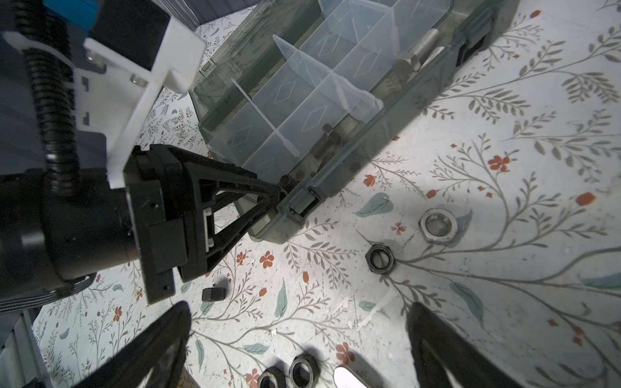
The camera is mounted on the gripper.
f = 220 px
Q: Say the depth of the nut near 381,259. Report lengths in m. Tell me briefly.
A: The nut near 381,259 sits about 0.18 m away.
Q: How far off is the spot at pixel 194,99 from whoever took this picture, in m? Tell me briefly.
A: The camera is 0.42 m from the spot at pixel 194,99.
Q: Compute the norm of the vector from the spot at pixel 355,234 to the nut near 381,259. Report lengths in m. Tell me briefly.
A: They're about 0.03 m apart.
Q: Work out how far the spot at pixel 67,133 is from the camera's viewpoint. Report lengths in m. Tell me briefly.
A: Somewhere near 0.10 m.
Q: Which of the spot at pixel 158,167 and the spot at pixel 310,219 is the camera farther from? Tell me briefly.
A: I think the spot at pixel 310,219.
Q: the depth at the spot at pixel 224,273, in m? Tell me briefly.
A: 0.25 m or so.
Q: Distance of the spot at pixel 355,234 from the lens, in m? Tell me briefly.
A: Around 0.20 m.
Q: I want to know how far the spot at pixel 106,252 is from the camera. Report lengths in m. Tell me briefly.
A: Depth: 0.12 m.
